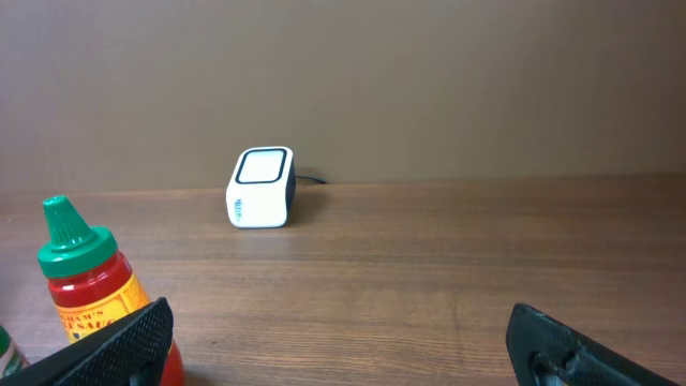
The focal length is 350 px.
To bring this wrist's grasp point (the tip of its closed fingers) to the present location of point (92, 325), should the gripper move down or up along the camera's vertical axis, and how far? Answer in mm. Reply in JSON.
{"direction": "down", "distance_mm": 48}

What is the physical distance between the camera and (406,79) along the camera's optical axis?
549 mm

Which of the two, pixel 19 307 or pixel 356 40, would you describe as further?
pixel 356 40

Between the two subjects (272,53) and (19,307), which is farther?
(272,53)

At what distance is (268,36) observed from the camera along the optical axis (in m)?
0.542

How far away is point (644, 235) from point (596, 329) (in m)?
0.200

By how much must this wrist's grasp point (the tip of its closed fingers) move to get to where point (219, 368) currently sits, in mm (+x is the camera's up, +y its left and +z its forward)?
(-119, 105, 206)

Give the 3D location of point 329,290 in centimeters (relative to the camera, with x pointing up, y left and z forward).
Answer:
(-10.8, 1.1, 38.3)

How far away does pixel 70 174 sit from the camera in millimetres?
696

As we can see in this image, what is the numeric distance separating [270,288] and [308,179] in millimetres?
288

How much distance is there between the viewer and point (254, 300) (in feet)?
1.232

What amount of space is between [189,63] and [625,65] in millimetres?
674

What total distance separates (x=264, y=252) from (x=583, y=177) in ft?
1.746

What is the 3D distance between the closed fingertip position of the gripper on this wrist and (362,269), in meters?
0.321

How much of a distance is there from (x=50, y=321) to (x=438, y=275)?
0.427m

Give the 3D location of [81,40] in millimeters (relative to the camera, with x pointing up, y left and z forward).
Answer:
(253, 431, 575)

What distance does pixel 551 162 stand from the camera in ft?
1.909

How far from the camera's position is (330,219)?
1.722ft

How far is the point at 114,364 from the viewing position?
0.234ft

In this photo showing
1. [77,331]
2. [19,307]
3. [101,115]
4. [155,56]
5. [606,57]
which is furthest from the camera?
[101,115]

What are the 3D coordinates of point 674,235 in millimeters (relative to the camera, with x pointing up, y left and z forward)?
(-53, -407, 419)

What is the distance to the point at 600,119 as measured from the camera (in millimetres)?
543

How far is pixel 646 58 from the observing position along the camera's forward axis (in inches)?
19.66

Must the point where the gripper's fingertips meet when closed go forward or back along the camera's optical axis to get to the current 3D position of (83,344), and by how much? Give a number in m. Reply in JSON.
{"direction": "back", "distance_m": 0.028}

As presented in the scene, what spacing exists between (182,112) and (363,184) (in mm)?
346

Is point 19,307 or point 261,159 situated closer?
point 19,307

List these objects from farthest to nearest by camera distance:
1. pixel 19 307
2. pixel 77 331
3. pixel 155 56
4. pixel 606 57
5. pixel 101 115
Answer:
1. pixel 101 115
2. pixel 155 56
3. pixel 606 57
4. pixel 19 307
5. pixel 77 331
